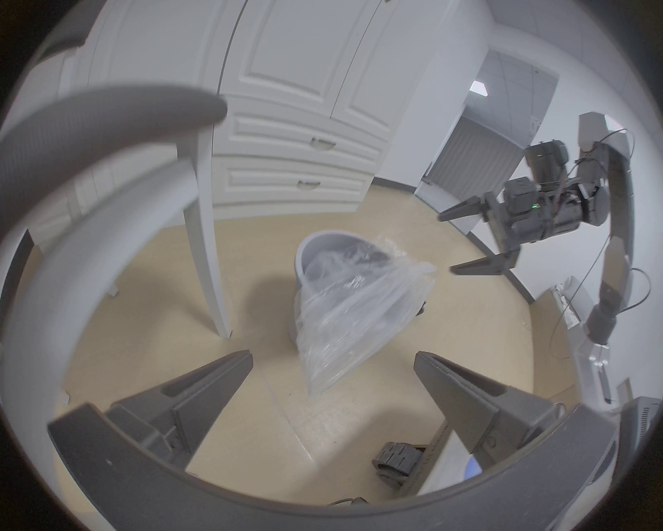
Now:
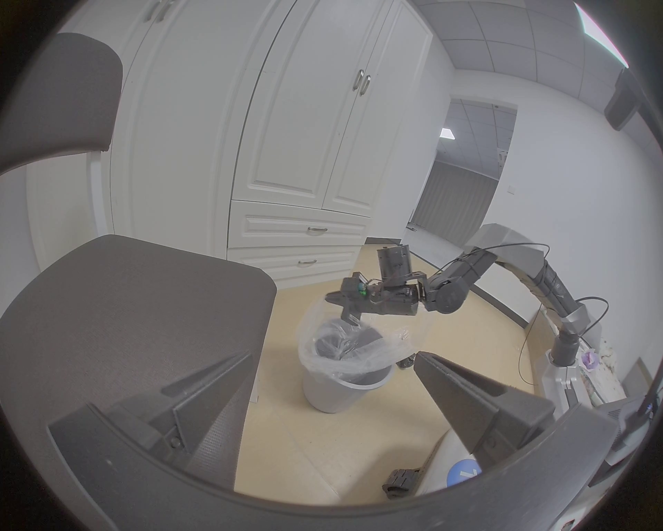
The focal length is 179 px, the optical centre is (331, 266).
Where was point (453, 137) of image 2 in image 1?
[485, 93]
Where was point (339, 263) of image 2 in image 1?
[347, 192]
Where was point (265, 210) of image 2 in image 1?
[259, 108]
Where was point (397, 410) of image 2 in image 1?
[399, 364]
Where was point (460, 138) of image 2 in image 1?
[492, 96]
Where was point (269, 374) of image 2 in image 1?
[249, 305]
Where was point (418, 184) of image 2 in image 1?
[442, 130]
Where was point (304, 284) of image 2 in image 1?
[304, 211]
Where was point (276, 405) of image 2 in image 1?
[252, 344]
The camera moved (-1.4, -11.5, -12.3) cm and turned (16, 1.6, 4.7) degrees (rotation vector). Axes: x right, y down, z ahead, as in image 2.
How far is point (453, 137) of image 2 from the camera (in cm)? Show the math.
Same point in image 1: (485, 93)
Lens distortion: too large to triangulate
Depth by eye: about 344.9 cm
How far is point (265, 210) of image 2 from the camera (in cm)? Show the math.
Same point in image 1: (259, 108)
Lens distortion: too large to triangulate
Depth by eye: about 63.6 cm
